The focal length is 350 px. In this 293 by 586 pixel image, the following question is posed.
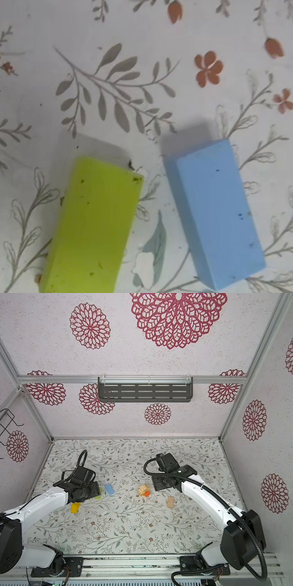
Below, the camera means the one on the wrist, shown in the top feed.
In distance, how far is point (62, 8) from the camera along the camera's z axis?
6.43 inches

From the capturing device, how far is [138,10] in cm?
17.8

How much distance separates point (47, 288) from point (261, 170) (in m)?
0.123

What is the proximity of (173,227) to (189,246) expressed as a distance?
0.041 ft

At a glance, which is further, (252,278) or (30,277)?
(252,278)

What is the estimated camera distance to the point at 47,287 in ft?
0.462

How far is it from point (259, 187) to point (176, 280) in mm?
63

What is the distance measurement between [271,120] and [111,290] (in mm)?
118

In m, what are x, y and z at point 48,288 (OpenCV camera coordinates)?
(-0.041, 0.056, 0.141)

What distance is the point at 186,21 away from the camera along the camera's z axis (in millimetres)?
187

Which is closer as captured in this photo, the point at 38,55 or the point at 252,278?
the point at 38,55

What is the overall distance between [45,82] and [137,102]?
45mm

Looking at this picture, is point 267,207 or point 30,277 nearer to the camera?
point 30,277

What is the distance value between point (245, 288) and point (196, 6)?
0.449 feet

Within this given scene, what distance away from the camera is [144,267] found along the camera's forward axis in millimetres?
173

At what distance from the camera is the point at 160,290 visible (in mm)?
176

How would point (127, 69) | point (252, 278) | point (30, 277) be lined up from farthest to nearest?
1. point (252, 278)
2. point (127, 69)
3. point (30, 277)

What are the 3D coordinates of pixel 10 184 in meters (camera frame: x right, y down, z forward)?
(-0.062, 0.016, 0.150)

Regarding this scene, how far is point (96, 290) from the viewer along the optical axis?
0.148m

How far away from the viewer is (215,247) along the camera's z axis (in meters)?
0.171

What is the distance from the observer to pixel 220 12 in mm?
195

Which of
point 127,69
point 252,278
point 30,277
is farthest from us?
point 252,278

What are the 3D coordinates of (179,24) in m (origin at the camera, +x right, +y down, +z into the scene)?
(0.014, -0.057, 0.186)
